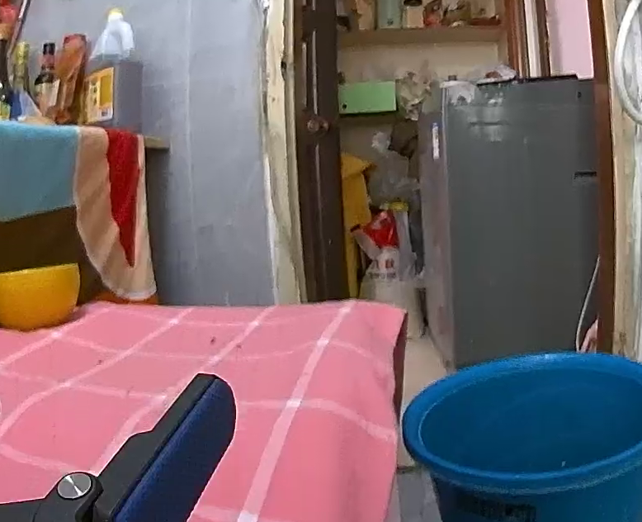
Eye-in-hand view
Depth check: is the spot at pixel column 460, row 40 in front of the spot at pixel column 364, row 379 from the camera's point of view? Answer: No
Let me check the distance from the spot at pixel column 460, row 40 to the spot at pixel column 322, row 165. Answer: 950 millimetres
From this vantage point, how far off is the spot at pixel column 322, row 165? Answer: 1747 millimetres
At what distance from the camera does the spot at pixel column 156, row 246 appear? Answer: 1018 millimetres
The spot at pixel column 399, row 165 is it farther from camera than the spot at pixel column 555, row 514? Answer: Yes
